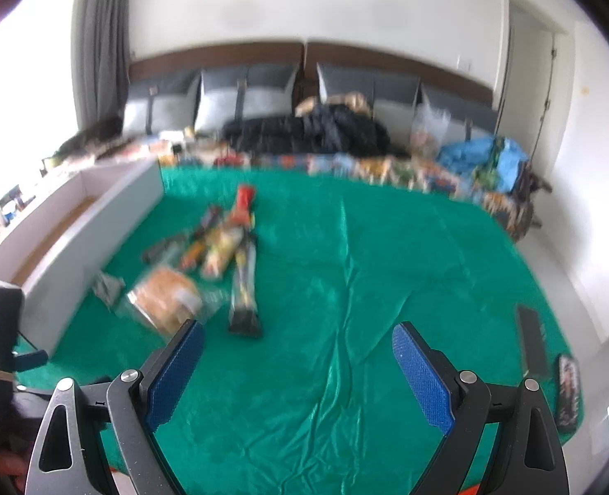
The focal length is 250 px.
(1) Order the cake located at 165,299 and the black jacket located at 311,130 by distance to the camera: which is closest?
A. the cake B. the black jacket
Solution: A.
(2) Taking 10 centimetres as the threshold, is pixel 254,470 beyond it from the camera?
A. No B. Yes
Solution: B.
